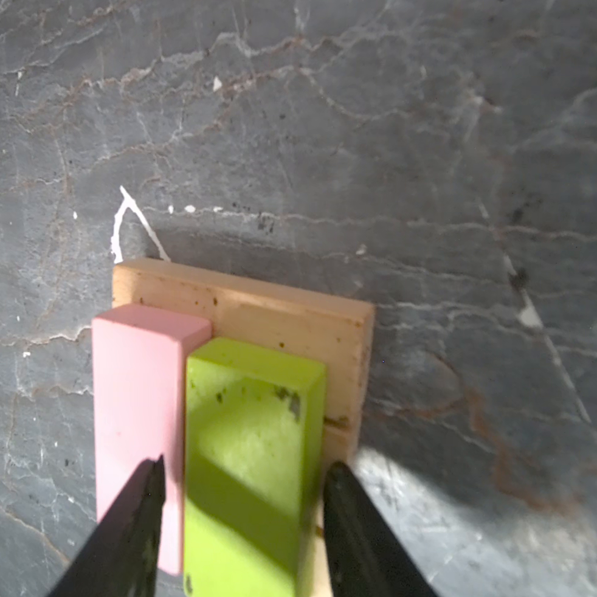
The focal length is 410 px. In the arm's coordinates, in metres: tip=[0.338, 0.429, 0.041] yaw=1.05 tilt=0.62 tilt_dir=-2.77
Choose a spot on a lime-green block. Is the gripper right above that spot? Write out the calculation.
Lime-green block: pixel (249, 438)
Spot straight below the gripper: (240, 479)
Error right in the picture: about 0.004 m
Error up in the picture: about 0.011 m
Picture right, in the arm's axes = (cos(yaw), sin(yaw)) = (cos(1.05), sin(1.05)) = (0.498, 0.867)
Picture up, in the arm's axes = (-sin(yaw), cos(yaw)) = (-0.867, 0.498)
Move = error right * picture right + error up * picture up = 0.004 * (0.498, 0.867) + 0.011 * (-0.867, 0.498) = (-0.008, 0.009) m
Target = tip + move = (0.338, 0.429) + (-0.008, 0.009) = (0.330, 0.438) m
Distance to move = sqrt((-0.008)^2 + 0.009^2) = 0.012 m
Lined up (within 0.02 m)? 0.012 < 0.02, so yes
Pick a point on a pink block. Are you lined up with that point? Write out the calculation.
Pink block: pixel (135, 380)
Spot straight below the gripper: (240, 479)
Error right in the picture: about -0.027 m
Error up in the picture: about 0.018 m
Picture right, in the arm's axes = (cos(yaw), sin(yaw)) = (cos(1.05), sin(1.05)) = (0.498, 0.867)
Picture up, in the arm's axes = (-sin(yaw), cos(yaw)) = (-0.867, 0.498)
Move = error right * picture right + error up * picture up = -0.027 * (0.498, 0.867) + 0.018 * (-0.867, 0.498) = (-0.029, -0.014) m
Target = tip + move = (0.338, 0.429) + (-0.029, -0.014) = (0.309, 0.415) m
Distance to move = sqrt((-0.029)^2 + (-0.014)^2) = 0.032 m
Lined up (within 0.02 m)? 0.032 >= 0.02, so no
